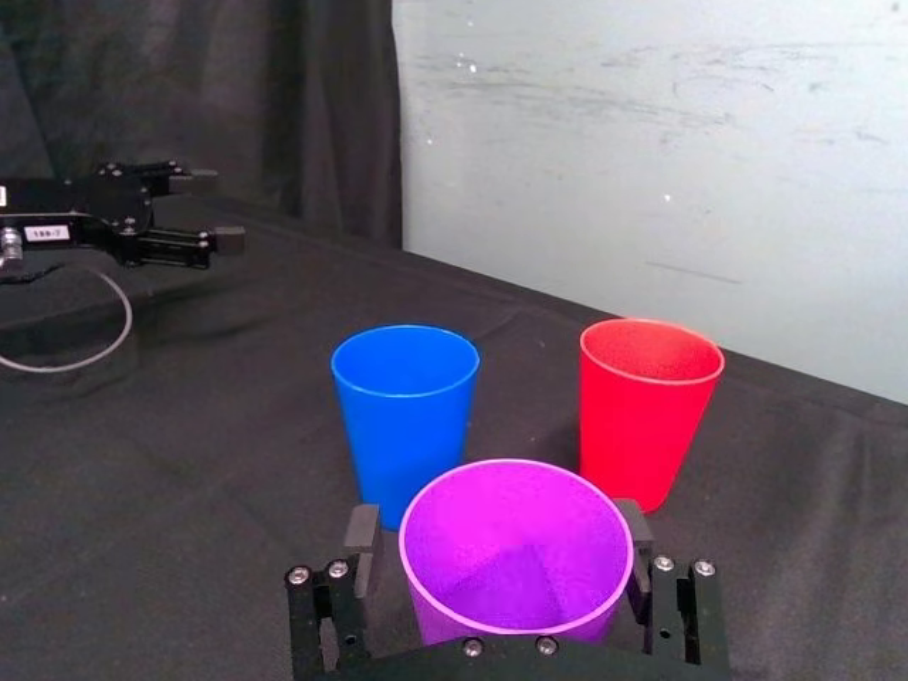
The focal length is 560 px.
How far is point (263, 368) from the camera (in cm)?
39.1
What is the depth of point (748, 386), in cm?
38.6
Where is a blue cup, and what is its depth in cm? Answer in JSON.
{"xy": [405, 410], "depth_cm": 21.8}
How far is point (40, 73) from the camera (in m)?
0.651
